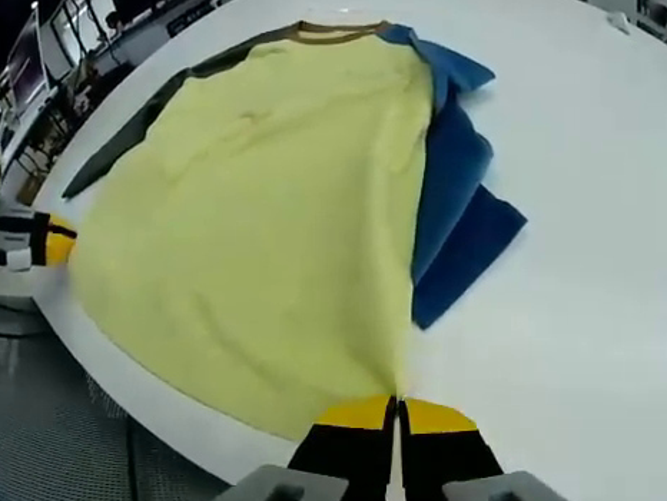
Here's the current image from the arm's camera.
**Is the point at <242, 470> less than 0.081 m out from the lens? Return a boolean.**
false

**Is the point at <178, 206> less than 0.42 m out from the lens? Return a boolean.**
true

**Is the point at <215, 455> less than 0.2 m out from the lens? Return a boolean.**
true

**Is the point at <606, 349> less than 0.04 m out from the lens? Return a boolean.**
false

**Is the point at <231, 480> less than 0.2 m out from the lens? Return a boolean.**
true

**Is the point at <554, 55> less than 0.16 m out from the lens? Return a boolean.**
false

